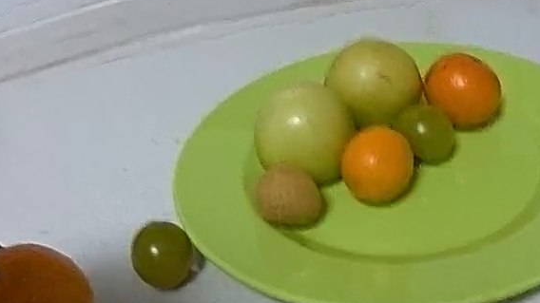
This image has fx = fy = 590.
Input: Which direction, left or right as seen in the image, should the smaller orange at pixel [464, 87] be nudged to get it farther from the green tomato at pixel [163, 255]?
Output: Right
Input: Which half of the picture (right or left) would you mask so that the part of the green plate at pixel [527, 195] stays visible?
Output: Left
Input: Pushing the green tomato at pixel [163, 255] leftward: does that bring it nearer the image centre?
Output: No
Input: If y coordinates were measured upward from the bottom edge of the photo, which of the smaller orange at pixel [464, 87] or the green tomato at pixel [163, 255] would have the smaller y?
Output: The green tomato
